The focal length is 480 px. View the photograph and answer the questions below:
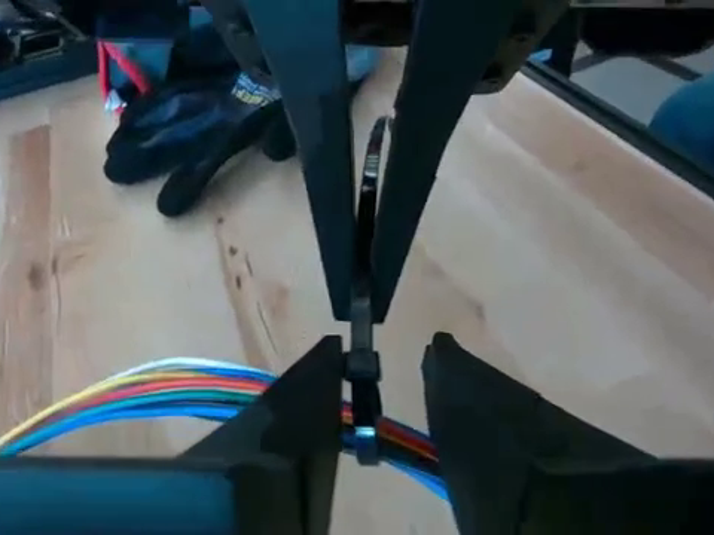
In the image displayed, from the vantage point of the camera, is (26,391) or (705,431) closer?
(705,431)

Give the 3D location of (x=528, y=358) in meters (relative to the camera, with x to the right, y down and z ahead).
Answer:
(0.067, 0.036, 0.192)

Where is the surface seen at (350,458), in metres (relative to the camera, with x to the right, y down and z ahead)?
(-0.003, 0.068, 0.170)

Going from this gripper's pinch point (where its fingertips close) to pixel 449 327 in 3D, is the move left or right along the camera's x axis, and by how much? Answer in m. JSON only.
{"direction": "right", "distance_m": 0.034}

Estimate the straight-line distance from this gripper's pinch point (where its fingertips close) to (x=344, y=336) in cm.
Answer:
9.6

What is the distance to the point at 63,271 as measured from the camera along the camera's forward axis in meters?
0.244

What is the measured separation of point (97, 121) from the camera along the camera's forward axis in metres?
0.344

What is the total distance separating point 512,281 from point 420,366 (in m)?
0.061

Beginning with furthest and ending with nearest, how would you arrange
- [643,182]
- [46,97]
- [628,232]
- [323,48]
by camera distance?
[46,97] > [643,182] > [628,232] > [323,48]

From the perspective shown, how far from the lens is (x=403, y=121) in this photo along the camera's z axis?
0.104 metres

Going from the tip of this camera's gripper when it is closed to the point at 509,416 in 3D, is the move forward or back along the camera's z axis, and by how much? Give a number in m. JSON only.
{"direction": "back", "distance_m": 0.043}

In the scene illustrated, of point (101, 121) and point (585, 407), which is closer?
point (585, 407)

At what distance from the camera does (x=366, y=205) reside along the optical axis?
0.119 metres

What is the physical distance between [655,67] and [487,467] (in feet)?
7.051

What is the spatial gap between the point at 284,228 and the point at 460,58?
0.165 meters

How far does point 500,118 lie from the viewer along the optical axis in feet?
1.008

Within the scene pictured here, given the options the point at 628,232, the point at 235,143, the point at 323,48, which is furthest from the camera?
the point at 235,143

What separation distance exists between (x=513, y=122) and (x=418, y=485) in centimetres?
22.9

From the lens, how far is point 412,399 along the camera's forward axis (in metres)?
0.184

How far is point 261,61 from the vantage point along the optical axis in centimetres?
12.9

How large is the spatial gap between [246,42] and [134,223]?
177 mm

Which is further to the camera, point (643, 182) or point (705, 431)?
point (643, 182)

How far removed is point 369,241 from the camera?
0.114m

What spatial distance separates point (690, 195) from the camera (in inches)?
9.72

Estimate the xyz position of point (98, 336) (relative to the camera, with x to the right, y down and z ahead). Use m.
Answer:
(-0.118, 0.032, 0.214)

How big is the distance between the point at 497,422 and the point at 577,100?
305mm

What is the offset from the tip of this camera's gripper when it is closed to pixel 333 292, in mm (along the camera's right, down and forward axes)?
(-11, -14, 3)
